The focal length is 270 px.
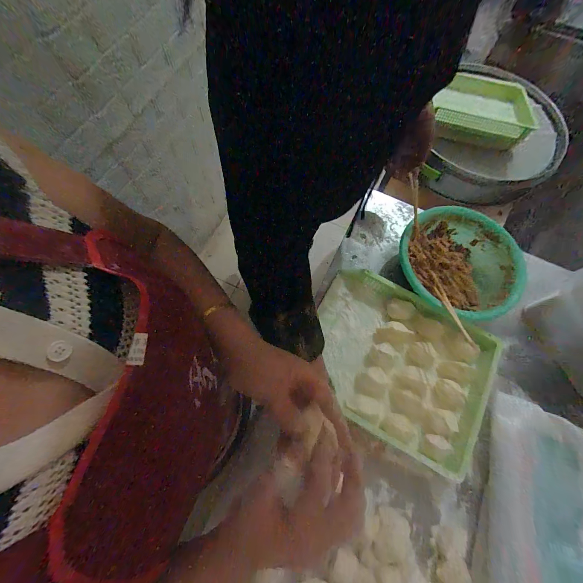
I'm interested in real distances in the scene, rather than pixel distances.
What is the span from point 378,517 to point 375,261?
0.477 m

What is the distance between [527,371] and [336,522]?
1.676ft

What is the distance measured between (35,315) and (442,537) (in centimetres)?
62.8

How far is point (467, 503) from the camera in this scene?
477 mm

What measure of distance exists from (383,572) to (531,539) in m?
0.253

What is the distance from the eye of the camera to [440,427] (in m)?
0.478

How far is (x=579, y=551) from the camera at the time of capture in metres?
0.423

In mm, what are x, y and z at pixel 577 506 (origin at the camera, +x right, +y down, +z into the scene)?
(460, 345, 438)

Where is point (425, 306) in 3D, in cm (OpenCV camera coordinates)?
(26.9, 2.9, 54.6)

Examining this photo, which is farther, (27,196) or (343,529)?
(343,529)

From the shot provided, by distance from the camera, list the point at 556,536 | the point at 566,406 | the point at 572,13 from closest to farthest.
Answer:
the point at 572,13
the point at 556,536
the point at 566,406

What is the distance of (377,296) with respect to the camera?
1.859 ft

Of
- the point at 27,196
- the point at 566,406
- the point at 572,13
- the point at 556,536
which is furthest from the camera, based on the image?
the point at 566,406

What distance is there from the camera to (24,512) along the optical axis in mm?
146

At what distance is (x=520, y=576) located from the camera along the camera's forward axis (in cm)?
42.8

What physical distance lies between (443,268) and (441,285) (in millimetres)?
40

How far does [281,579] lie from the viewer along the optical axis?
42.9 cm

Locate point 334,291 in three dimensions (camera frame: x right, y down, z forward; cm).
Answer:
(9.3, 0.0, 58.6)

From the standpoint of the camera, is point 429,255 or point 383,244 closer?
point 429,255

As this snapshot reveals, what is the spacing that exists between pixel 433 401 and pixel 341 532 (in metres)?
0.271

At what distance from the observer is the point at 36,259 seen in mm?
173

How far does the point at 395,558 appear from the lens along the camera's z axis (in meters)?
0.415
